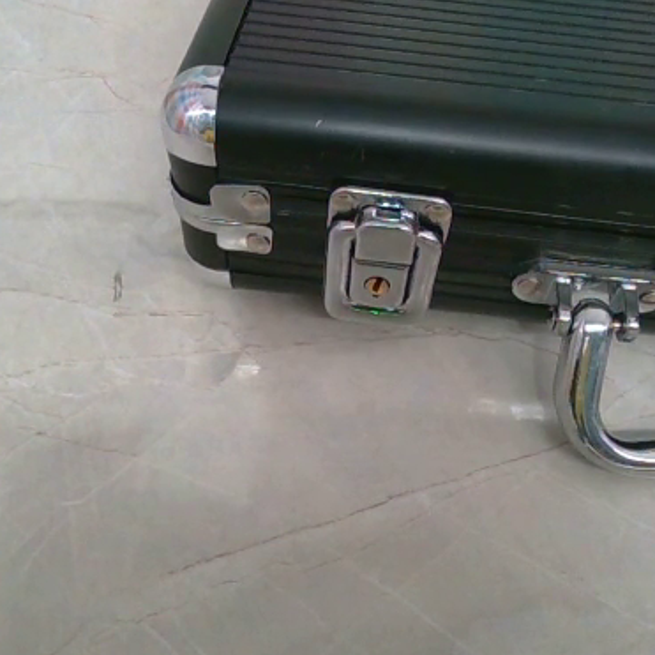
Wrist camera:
is the chrome handle at pixel column 581, row 369 to the right of the robot's gripper? -> Yes.
which way should the black case at pixel column 641, row 67 move sideways to be horizontally centered in the image? one word please. -> Left.
Will moving the gripper forward by 1 inch overshoot the chrome handle at pixel column 581, row 369 at the fingertips? -> No.
